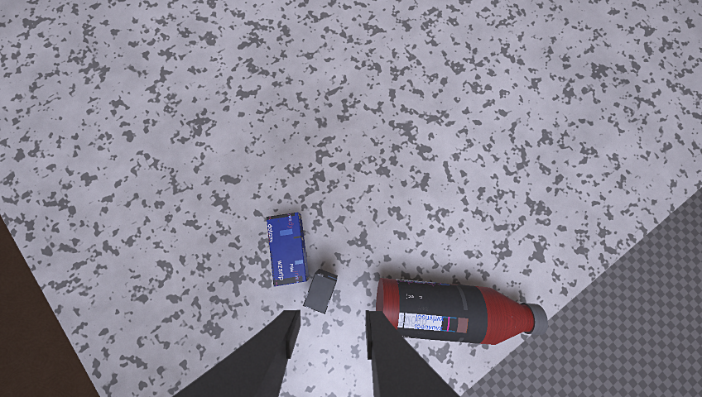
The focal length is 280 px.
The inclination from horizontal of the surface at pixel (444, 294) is 44°.
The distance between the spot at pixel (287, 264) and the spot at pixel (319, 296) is 53 millimetres.
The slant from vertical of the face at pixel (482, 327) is 76°.
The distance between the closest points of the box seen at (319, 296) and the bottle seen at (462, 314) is 46 millimetres.
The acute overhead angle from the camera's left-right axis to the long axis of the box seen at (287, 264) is 81°.
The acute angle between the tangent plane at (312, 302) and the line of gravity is 90°.
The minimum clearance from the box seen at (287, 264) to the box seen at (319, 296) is 6 millimetres.
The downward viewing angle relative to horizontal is 80°.
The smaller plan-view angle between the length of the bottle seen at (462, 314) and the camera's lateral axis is 5°.
